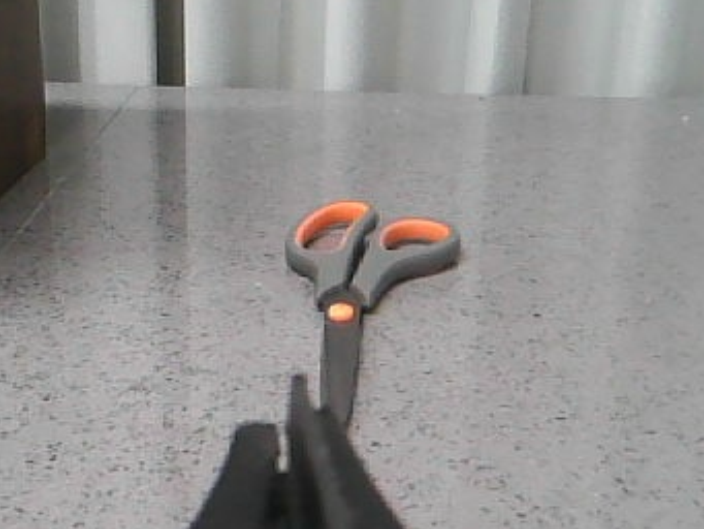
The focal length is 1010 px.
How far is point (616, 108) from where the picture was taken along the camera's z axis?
0.775m

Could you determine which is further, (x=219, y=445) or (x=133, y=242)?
(x=133, y=242)

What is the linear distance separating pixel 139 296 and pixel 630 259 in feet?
0.753

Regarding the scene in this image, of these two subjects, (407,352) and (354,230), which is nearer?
(407,352)

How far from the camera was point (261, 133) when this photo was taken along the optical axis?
0.667 metres

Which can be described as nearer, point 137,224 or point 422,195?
point 137,224

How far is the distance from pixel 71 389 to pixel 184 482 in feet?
0.229

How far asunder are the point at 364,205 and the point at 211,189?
0.100 m

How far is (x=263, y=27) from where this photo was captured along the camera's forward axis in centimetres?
78.4

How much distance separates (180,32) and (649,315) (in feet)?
1.582

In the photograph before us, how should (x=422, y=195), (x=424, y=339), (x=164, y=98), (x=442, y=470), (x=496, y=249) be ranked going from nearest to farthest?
(x=442, y=470)
(x=424, y=339)
(x=496, y=249)
(x=422, y=195)
(x=164, y=98)

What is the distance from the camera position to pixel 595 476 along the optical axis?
321 mm

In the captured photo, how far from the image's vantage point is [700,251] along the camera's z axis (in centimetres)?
50.2

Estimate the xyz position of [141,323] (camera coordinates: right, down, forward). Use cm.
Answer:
(-8.4, 2.3, 40.0)

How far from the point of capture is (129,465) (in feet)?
1.017

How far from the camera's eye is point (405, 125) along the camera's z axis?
706 mm

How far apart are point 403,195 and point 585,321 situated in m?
0.166

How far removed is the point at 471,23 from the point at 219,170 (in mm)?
286

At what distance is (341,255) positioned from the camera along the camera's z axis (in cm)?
45.1

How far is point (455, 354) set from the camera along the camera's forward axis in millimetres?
390

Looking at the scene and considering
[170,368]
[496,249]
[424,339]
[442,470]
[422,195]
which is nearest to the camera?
[442,470]

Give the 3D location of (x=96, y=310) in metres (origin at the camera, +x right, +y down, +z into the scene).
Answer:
(-0.104, 0.019, 0.407)

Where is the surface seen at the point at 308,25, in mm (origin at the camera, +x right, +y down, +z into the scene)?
(-34, -185, 782)
